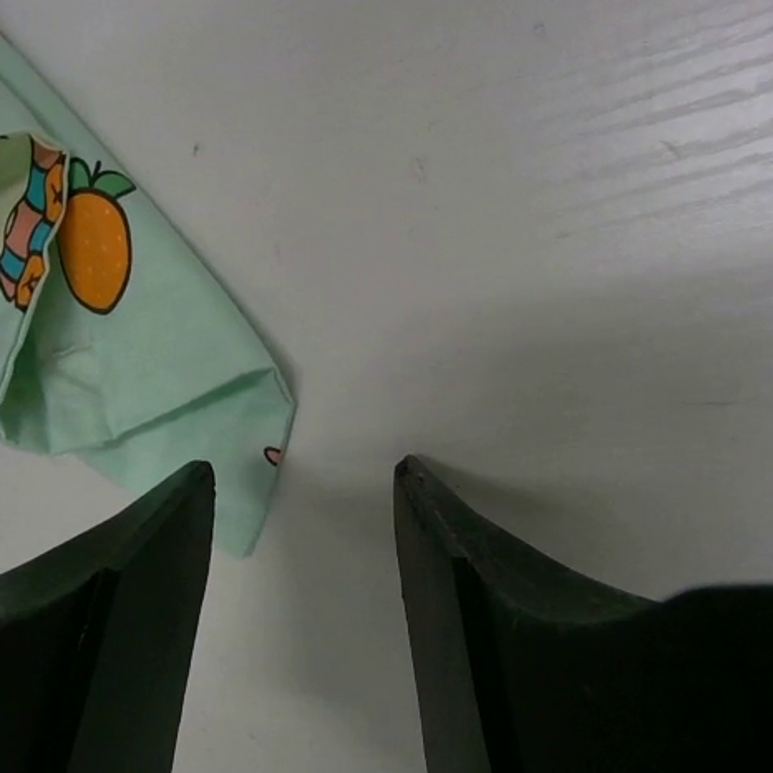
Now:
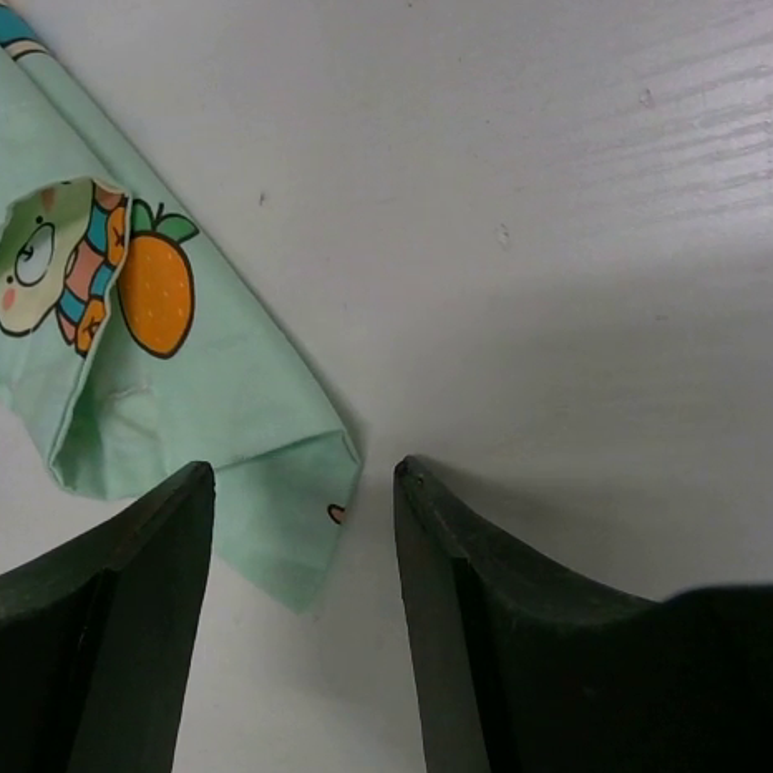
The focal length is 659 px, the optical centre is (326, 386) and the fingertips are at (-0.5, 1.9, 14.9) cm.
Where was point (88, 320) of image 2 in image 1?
[28, 277]
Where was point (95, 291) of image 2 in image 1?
[34, 247]
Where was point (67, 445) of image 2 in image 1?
[8, 399]
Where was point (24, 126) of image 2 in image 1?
out of view
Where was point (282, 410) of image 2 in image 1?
[215, 352]
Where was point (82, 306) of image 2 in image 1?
[21, 263]
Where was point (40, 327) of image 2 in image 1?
out of view
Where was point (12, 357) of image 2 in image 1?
out of view
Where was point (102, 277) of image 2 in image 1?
[40, 233]
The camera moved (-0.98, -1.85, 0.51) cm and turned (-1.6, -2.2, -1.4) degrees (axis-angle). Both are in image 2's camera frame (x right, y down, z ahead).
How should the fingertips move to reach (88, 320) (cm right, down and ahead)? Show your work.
In image 1: (28, 277)
Lens distortion: small
Without the rotation = (28, 277) rotated by (1.6, 2.2, 1.4) degrees = (59, 253)
Shift in y = 253 − 320 = -67 px
Pixels from centre = 253 − 386 = -133 px
Depth = (focal length × move down − pixels from centre × move ahead) / shift = (659 × (-1.85) − (-133) × 0.51) / (-67) = (-1219.15 − (-67.83)) / (-67) = -1151.32 / (-67) = 17.2 cm
Right of the camera = (x − centre x) × depth / focal length = (88 − 326) × 17.2 / 659 = -6.2 cm
Down from the camera = (y − centre y) × depth / focal length = (320 − 386) × 17.2 / 659 = -1.7 cm
From the fingertips = (right, down, depth) − fingertips = (-6.2, -1.7, 17.2) − (-0.5, 1.9, 14.9) = (-5.7, -3.6, 2.3) cm
Between the fingers? no
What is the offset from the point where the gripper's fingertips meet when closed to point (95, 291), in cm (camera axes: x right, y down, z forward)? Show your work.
In image 1: (34, 247)
Lens distortion: small
Without the rotation = (34, 247) rotated by (1.6, 2.2, 1.4) degrees = (66, 223)
Shift in y = 223 − 291 = -68 px
Pixels from centre = 223 − 386 = -163 px
Depth = (focal length × move down − pixels from centre × move ahead) / shift = (659 × (-1.85) − (-163) × 0.51) / (-68) = (-1219.15 − (-83.13)) / (-68) = -1136.02 / (-68) = 16.7 cm
Right of the camera = (x − centre x) × depth / focal length = (95 − 326) × 16.7 / 659 = -5.9 cm
Down from the camera = (y − centre y) × depth / focal length = (291 − 386) × 16.7 / 659 = -2.4 cm
From the fingertips = (right, down, depth) − fingertips = (-5.9, -2.4, 16.7) − (-0.5, 1.9, 14.9) = (-5.4, -4.3, 1.8) cm
Between the fingers? no
